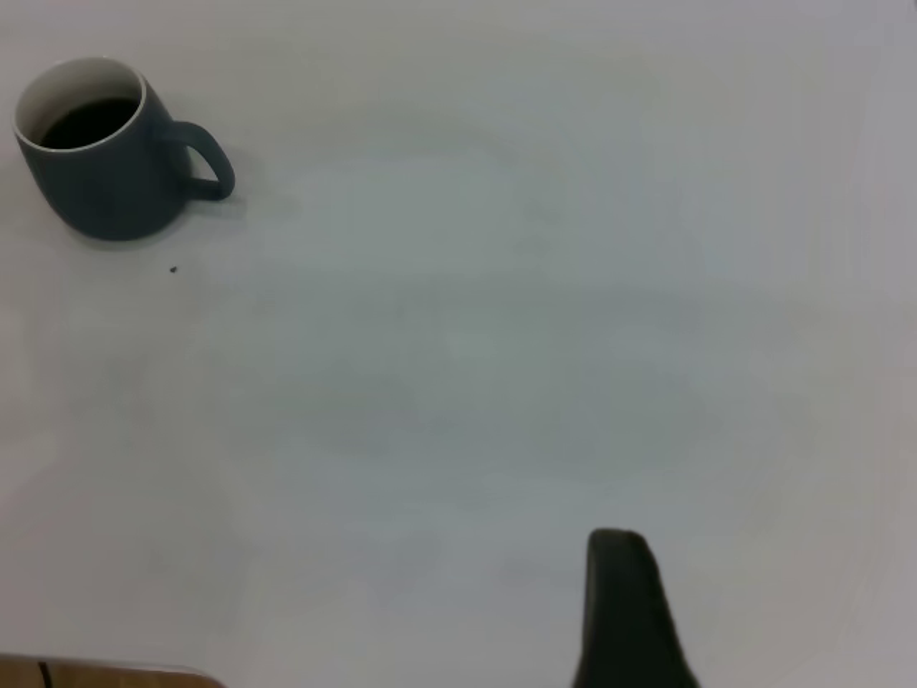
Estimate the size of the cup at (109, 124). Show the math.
Real span ≈ 11.9 cm
Endpoints: (77, 59), (161, 228)
Apparent span = √((161 - 77)² + (228 - 59)²) = 189 px
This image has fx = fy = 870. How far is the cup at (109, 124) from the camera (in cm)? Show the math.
Distance from the camera = focal length · real span / apparent span = 870 · 11.9 / 189 = 54.8 cm
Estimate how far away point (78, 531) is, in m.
0.479
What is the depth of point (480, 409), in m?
0.516
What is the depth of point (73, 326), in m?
0.545
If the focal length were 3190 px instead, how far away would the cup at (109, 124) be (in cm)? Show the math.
Distance from the camera = focal length · real span / apparent span = 3190 · 11.9 / 189 = 200.9 cm
